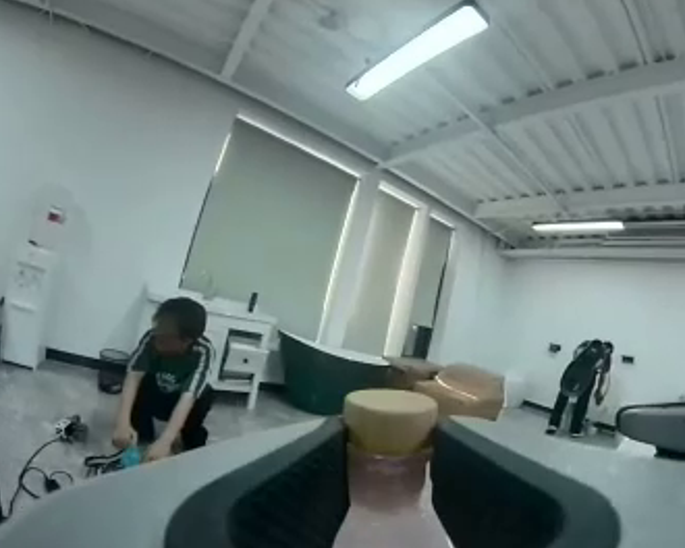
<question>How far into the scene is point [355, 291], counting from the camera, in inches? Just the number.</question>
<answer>141.4</answer>
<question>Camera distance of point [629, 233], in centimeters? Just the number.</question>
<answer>314.8</answer>
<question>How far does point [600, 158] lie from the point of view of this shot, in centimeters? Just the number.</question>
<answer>227.5</answer>
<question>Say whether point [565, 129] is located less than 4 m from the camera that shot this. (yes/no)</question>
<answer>yes</answer>
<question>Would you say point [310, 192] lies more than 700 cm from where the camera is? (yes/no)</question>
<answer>no</answer>
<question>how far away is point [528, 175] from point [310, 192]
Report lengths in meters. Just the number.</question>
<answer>2.478</answer>
